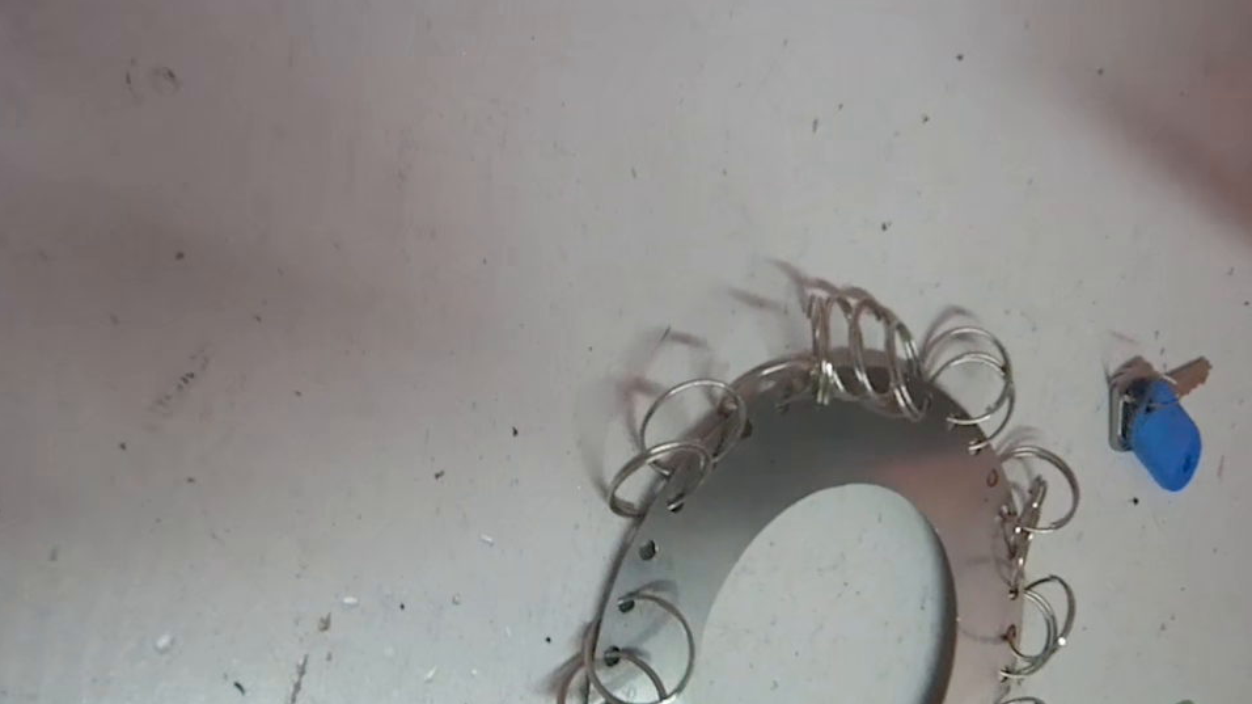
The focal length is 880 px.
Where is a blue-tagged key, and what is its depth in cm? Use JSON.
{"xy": [1155, 429], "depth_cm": 26.9}
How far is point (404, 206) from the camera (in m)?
0.16
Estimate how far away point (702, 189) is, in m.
0.19
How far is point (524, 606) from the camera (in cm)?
18.2
